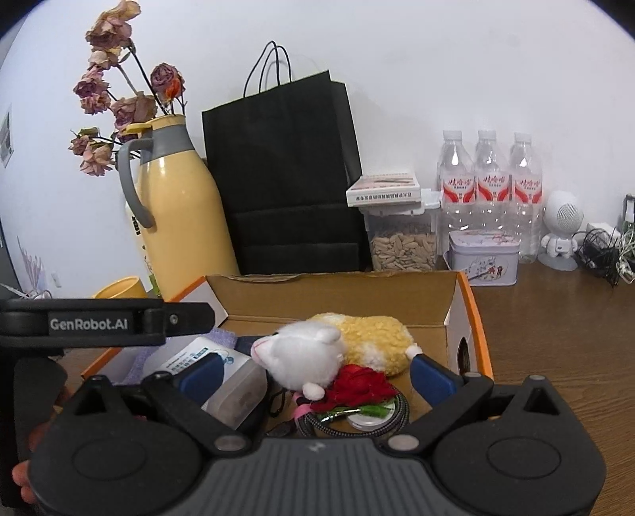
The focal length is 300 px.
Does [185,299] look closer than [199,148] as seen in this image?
Yes

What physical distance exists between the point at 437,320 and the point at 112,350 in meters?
0.349

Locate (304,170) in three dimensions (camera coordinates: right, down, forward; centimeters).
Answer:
(-2.0, -17.2, 41.6)

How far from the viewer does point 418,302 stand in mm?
309

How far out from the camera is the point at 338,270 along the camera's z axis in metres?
0.464

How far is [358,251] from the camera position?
1.450 feet

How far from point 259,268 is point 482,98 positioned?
1.643 feet

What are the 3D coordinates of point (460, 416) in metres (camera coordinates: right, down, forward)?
(0.037, 0.034, 0.065)

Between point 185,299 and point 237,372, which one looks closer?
point 237,372

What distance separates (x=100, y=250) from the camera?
844mm

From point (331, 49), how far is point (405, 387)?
1.774ft

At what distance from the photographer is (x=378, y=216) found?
0.396 meters

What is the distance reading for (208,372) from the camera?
0.361ft

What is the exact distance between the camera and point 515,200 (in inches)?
15.05

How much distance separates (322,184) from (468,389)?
0.384m

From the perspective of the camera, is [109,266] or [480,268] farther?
[109,266]

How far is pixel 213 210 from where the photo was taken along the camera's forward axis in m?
0.401

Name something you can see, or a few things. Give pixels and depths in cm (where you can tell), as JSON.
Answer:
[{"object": "open cardboard box", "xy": [338, 294], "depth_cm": 33.5}, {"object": "tin", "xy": [483, 257], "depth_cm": 36.5}, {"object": "coiled braided cable", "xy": [401, 414]}, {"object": "white-and-yellow plush animal", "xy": [338, 345], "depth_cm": 20.3}, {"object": "cotton-swab tub", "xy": [223, 377]}]
